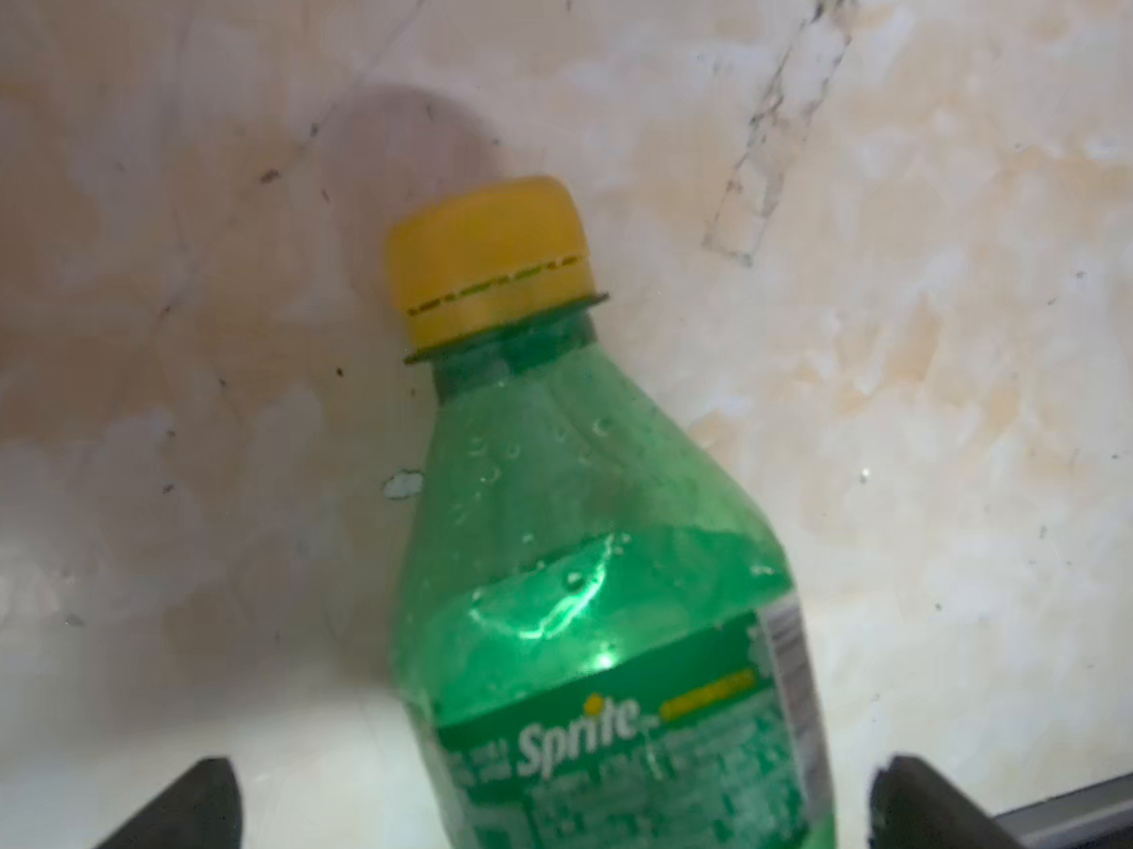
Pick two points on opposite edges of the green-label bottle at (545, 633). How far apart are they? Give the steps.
Physical size ≈ 5.6 cm
Edge pixels: (394, 667), (791, 580)
Apparent size = √((791 - 394)² + (667 - 580)²) = 406 px
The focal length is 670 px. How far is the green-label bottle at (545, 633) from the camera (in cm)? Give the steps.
Distance = focal length · physical size / apparent size = 670 · 5.6 / 406 = 9.2 cm
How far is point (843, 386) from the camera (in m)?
0.15
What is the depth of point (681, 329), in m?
0.14
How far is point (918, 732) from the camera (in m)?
0.19
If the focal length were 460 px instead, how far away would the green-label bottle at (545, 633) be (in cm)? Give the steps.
Distance = focal length · physical size / apparent size = 460 · 5.6 / 406 = 6.3 cm
